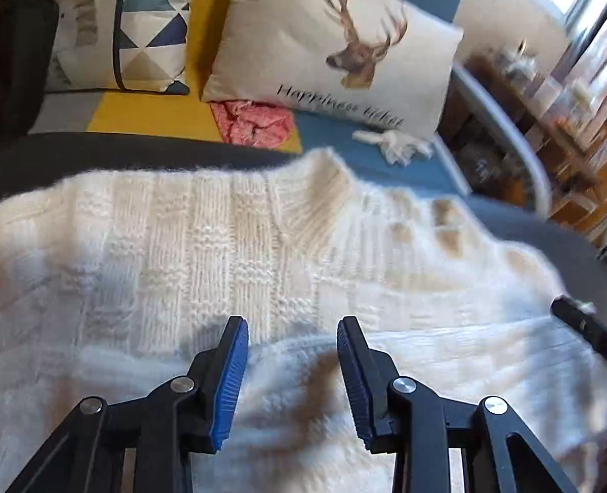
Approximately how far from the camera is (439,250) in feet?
0.612

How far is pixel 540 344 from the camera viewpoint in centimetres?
18.0

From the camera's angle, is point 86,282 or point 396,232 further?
point 396,232

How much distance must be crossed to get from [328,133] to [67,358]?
22.00 inches

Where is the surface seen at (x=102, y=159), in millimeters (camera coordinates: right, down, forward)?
(-127, -55, 163)

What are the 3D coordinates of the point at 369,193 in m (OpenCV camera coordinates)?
(0.042, -0.034, 0.195)

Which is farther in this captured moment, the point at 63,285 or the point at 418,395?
the point at 63,285

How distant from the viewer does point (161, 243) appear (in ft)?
0.417

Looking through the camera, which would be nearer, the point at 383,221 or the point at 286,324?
the point at 286,324

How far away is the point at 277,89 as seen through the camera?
1.644ft

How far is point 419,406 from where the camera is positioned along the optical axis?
69mm

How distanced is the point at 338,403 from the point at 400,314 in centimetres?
6.0

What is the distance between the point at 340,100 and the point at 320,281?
494 mm

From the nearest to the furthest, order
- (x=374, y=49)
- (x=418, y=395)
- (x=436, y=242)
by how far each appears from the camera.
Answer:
(x=418, y=395) < (x=436, y=242) < (x=374, y=49)

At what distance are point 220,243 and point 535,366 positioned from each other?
0.227 m

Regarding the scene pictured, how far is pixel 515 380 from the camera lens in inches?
6.13

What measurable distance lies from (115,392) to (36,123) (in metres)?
0.552

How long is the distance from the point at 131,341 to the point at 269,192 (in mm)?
95

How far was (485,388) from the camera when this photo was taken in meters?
0.147

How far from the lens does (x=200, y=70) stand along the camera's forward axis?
1.793 ft

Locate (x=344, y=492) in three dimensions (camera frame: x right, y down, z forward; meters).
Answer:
(0.018, 0.099, 0.097)

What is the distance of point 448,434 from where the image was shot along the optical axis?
6.6 cm

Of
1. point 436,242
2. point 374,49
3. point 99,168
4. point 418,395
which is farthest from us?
point 374,49
